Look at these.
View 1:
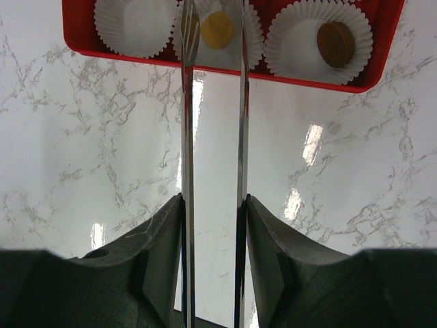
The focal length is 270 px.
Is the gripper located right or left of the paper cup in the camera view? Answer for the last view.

Left.

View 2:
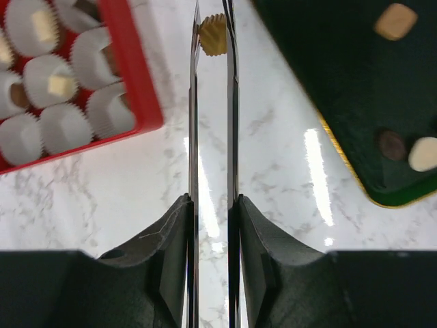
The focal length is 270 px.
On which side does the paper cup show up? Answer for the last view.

Left.

